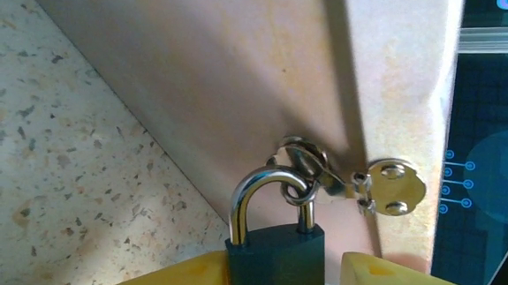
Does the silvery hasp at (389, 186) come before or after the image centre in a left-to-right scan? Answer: after
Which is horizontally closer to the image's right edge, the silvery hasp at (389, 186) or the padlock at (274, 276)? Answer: the silvery hasp
